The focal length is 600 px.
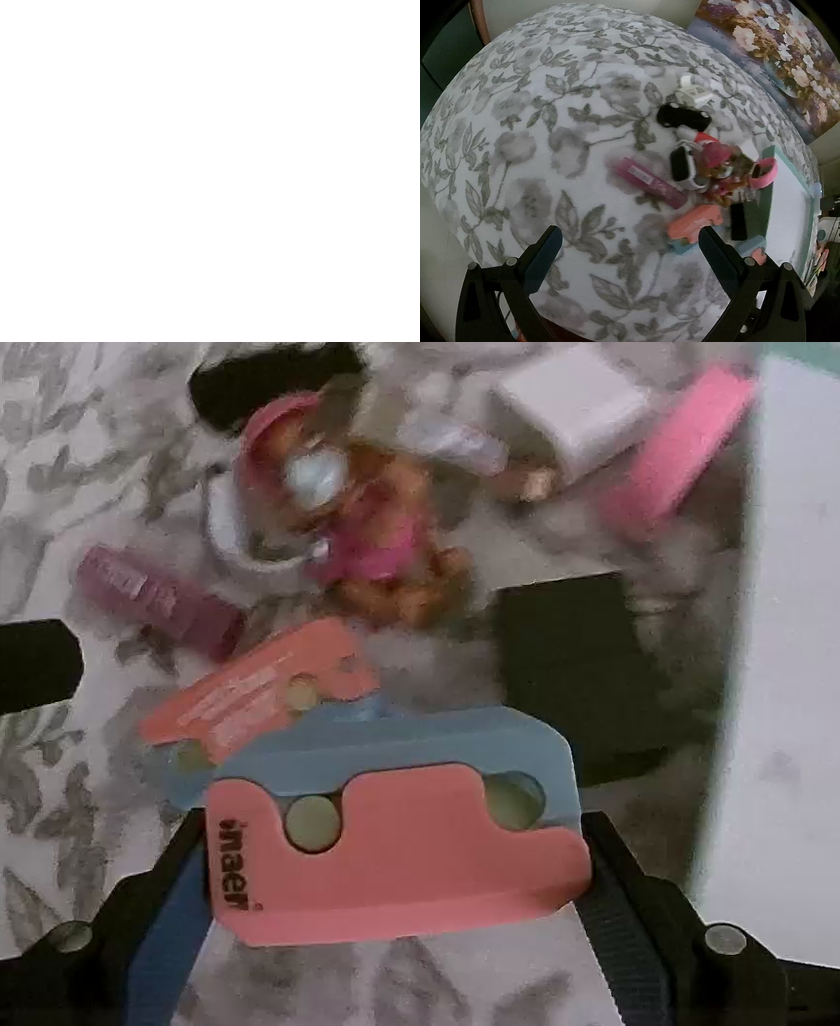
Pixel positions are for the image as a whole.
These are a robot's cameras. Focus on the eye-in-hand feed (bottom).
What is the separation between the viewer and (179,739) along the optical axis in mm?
154

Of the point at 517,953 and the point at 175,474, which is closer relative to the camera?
the point at 517,953

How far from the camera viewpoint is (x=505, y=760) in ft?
0.350

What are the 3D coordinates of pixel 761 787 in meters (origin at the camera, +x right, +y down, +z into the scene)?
(0.097, 0.030, 0.150)

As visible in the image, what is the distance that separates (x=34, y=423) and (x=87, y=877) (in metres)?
0.249

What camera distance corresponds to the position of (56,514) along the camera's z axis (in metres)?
0.230

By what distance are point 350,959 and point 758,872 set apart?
11.6cm

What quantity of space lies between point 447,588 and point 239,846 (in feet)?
0.332

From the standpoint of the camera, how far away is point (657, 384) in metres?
0.203

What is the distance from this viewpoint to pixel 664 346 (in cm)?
20.9

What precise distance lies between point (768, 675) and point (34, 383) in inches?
15.80

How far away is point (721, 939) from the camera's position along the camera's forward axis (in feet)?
0.241

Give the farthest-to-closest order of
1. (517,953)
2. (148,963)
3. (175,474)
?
(175,474)
(517,953)
(148,963)

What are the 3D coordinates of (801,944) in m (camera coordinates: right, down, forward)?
(0.109, 0.075, 0.133)

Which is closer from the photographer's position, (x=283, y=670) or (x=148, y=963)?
(x=148, y=963)

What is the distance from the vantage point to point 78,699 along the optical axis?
0.195 m

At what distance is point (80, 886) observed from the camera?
171 millimetres
